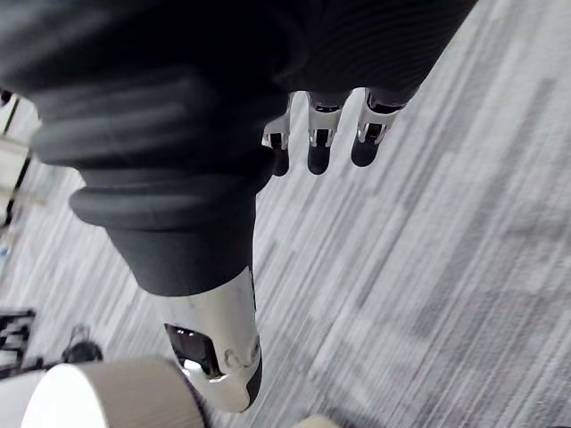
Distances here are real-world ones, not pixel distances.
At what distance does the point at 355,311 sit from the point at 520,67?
1.739 ft

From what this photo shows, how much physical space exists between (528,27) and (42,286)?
2205mm

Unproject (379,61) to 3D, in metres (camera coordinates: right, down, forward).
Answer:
(0.024, -0.038, 0.064)

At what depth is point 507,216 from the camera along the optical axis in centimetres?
42.5

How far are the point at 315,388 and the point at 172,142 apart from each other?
0.60m

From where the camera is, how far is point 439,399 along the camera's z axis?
0.41 meters

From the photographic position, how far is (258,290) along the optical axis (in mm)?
682

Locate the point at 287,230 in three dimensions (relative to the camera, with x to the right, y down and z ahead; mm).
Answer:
(24, 15, 675)

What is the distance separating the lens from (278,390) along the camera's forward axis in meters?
0.58

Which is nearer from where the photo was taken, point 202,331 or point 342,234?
point 202,331

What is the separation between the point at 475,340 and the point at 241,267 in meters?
0.48

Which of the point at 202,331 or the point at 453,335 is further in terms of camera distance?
the point at 453,335

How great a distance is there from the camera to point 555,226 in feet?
1.27

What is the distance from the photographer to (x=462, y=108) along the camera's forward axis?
1.660 ft

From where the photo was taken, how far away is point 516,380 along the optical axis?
36.5 cm

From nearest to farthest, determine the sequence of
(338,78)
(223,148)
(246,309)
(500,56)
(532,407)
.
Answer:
(223,148)
(338,78)
(246,309)
(532,407)
(500,56)

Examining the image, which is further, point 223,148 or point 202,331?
point 202,331

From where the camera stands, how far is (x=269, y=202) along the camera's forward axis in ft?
2.40

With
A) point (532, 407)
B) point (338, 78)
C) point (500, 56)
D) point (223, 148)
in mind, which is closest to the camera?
point (223, 148)

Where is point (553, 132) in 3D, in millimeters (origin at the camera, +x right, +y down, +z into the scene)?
(435, -146, 417)

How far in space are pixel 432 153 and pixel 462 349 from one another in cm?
34.3

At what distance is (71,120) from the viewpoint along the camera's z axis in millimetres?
42

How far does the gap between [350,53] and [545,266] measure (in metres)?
0.50
